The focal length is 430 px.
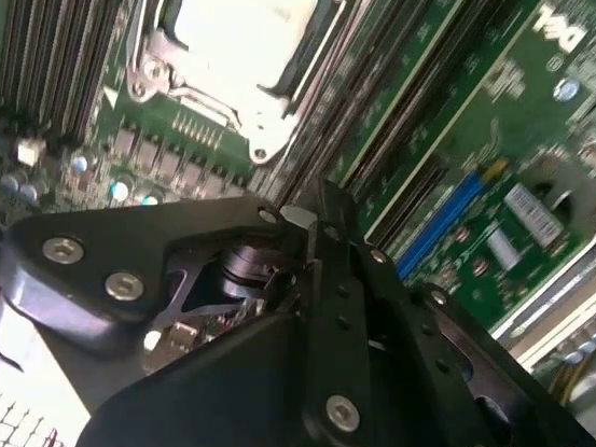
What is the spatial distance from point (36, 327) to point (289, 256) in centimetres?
6.6

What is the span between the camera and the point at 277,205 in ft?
0.65

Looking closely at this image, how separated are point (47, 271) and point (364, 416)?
0.183 ft

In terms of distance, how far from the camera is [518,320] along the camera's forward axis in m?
0.14

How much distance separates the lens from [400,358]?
9.1 cm

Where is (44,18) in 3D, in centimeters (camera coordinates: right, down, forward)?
(-9.7, -7.9, 16.3)

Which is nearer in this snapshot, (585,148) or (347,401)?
(347,401)

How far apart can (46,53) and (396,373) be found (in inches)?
6.89

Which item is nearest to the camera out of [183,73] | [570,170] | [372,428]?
[372,428]

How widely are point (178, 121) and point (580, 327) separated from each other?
226mm

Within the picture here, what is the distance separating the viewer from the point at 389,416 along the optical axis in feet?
0.25

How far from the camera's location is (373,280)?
117 millimetres

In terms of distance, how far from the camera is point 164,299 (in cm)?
7.8

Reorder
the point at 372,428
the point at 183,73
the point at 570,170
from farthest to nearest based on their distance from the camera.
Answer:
the point at 183,73
the point at 570,170
the point at 372,428

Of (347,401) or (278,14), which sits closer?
(347,401)

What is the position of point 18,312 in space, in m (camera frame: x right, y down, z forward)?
(-0.046, 0.015, 0.070)

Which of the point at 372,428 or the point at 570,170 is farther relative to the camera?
the point at 570,170

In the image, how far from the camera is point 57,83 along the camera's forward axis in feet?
0.57

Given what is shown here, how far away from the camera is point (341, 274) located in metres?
0.10

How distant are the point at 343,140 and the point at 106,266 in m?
0.12

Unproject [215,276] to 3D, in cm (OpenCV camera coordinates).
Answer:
(-2.2, 1.4, 11.1)

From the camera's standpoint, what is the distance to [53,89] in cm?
17.4

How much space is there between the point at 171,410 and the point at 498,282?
118 millimetres
